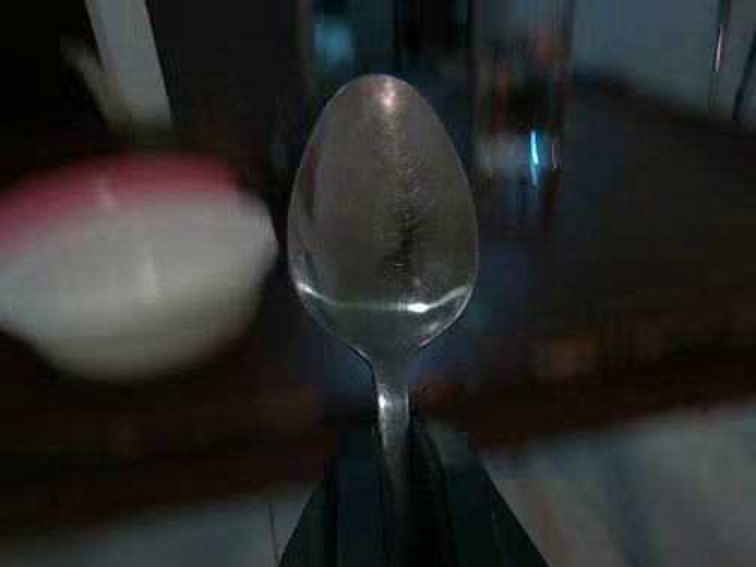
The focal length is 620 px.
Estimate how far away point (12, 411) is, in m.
0.290
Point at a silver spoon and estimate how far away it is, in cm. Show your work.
Location: (384, 212)
Opposite edges: (303, 303), (465, 303)
Apparent size = 465 - 303 = 162 px
Real size ≈ 3.4 cm
Distance from the camera = focal length * real size / apparent size = 620 * 3.4 / 162 = 13.0 cm
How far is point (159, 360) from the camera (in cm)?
29.4
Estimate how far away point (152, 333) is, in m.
0.282
